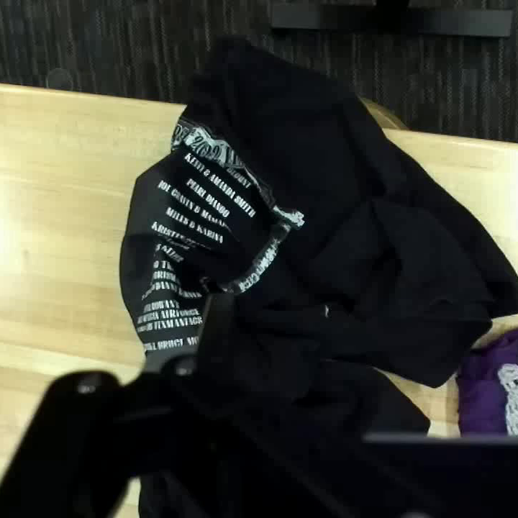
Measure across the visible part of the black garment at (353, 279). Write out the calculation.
Physical size ≈ 30.7 cm
Edge pixels: (151, 166), (470, 345)
Apparent size = √((470 - 151)² + (345 - 166)²) = 366 px
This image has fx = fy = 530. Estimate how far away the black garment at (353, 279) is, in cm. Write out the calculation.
Distance = focal length · physical size / apparent size = 530 · 30.7 / 366 = 44.5 cm
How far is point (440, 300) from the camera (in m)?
0.423
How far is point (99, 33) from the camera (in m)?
1.494
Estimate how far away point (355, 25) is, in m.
1.347
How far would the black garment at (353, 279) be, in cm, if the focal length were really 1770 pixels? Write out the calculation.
Distance = focal length · physical size / apparent size = 1770 · 30.7 / 366 = 148.5 cm
